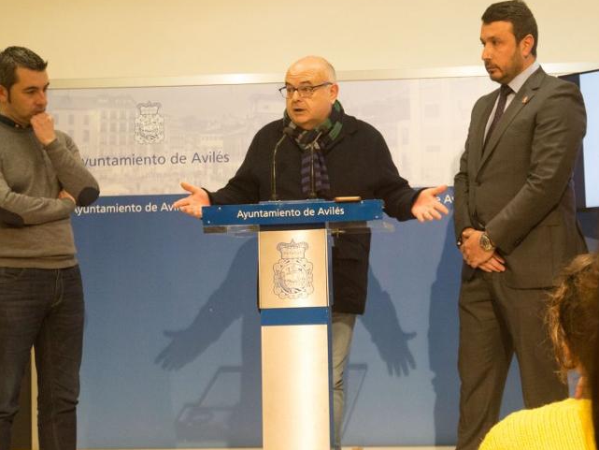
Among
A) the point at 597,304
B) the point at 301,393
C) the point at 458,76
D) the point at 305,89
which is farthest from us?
the point at 458,76

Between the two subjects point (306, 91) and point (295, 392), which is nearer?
point (295, 392)

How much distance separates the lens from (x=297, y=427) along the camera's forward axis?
9.20 ft

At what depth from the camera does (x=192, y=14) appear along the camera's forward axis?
486 centimetres

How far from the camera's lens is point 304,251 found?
2.86 meters

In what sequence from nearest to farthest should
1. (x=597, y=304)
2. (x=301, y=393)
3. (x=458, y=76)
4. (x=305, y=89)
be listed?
1. (x=597, y=304)
2. (x=301, y=393)
3. (x=305, y=89)
4. (x=458, y=76)

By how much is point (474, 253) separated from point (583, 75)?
4.17 ft

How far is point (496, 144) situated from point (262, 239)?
1.14 metres

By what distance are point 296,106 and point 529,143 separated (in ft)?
2.93

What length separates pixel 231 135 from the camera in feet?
15.4

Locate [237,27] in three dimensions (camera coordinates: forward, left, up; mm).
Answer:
(4827, 316, 1019)

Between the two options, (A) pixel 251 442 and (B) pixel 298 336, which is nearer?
(B) pixel 298 336

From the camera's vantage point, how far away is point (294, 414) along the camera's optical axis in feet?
9.21

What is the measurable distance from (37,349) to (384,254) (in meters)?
1.73

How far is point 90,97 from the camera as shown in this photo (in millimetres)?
4797

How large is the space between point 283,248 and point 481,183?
42.3 inches

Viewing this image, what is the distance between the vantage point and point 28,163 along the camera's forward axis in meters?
3.63

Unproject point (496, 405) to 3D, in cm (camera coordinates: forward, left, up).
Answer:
(359, -77, -71)

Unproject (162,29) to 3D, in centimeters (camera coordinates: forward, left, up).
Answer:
(488, 71, 101)

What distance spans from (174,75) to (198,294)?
1.13 meters

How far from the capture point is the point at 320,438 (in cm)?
279

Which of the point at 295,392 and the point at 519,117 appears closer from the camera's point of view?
the point at 295,392

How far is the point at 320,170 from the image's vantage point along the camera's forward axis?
357 cm
